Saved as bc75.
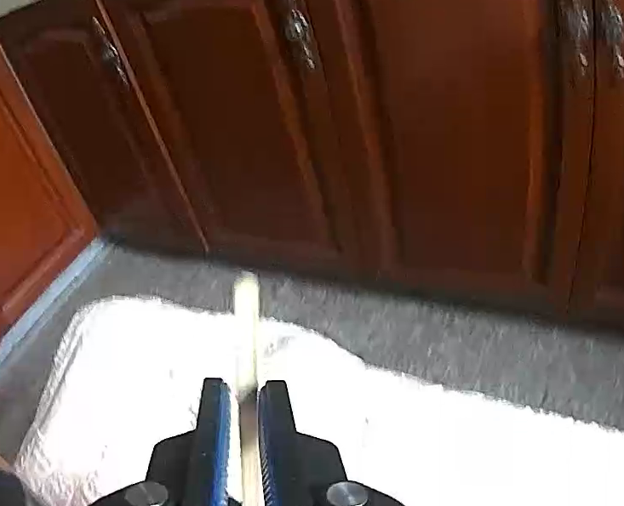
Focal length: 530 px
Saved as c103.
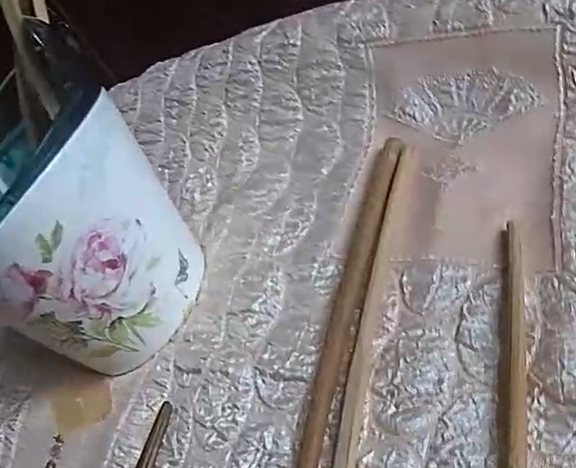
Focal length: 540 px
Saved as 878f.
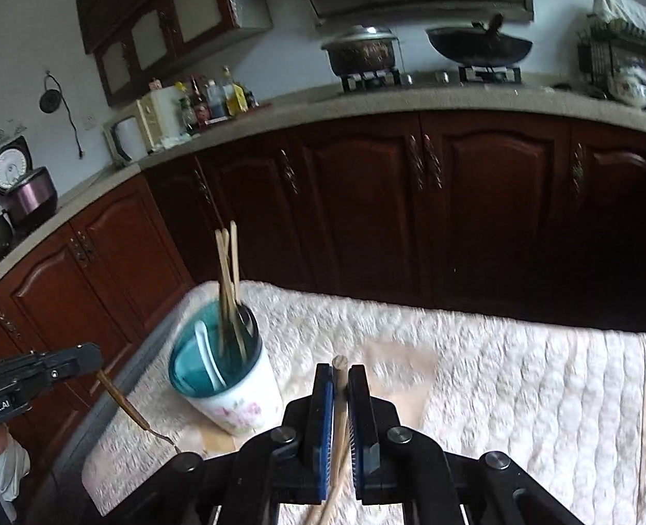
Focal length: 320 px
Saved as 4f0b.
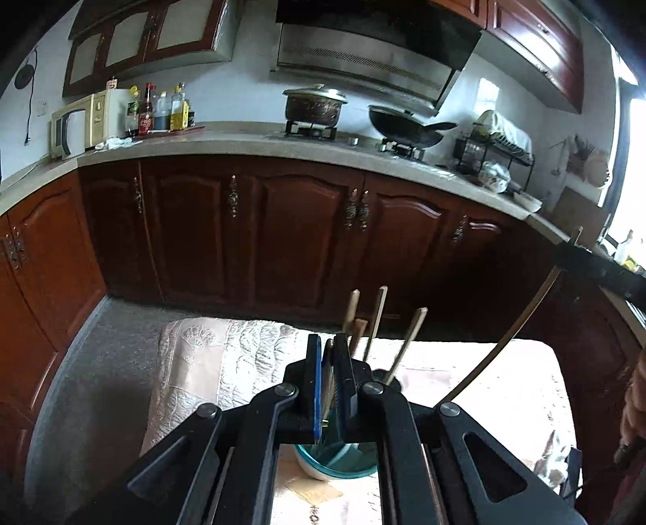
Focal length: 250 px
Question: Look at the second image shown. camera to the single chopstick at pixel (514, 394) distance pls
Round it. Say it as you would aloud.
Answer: fifteen centimetres

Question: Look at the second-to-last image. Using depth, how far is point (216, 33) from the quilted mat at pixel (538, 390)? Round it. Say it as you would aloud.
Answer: one hundred fifty-two centimetres

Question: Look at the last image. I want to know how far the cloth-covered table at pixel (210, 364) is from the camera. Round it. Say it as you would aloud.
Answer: thirty-three centimetres

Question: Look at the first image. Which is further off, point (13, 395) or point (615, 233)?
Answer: point (13, 395)

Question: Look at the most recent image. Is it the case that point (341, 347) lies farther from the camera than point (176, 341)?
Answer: nope

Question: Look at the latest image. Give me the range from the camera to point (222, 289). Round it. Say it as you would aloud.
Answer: one hundred centimetres

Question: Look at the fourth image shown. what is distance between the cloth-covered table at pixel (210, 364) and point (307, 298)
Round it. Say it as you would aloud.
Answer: seventy-three centimetres

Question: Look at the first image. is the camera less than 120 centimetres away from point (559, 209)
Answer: yep

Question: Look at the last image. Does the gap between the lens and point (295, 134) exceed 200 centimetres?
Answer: nope

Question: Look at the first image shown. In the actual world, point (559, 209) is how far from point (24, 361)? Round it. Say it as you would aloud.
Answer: one hundred twenty-six centimetres

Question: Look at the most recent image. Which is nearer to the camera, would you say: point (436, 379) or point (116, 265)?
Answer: point (436, 379)

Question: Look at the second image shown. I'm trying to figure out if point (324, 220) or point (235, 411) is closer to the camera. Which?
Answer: point (235, 411)

